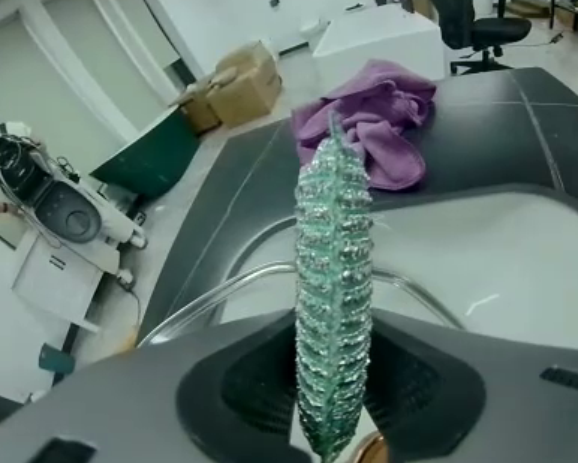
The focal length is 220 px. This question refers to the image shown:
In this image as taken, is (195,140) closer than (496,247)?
No

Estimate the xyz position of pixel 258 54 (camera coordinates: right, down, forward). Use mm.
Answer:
(-418, -1992, 2136)

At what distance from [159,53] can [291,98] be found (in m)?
2.314

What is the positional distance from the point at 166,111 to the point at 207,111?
0.493m

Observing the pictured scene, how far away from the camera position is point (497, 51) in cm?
84.8

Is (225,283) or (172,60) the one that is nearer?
(225,283)

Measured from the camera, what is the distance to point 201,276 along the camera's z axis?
0.206 meters

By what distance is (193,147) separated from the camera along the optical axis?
2539 millimetres

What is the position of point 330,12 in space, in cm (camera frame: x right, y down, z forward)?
(62.3, -399.8, 297.1)

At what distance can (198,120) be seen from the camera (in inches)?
102.60

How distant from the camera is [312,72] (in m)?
2.610

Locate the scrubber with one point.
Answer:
(334,274)

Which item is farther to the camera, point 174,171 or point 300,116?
point 174,171

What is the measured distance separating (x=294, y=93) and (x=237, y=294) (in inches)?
109.70

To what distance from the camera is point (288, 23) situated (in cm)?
332.1

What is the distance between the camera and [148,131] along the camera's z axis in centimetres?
191.1

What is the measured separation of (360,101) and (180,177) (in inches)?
99.65

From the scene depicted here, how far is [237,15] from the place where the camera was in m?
3.283
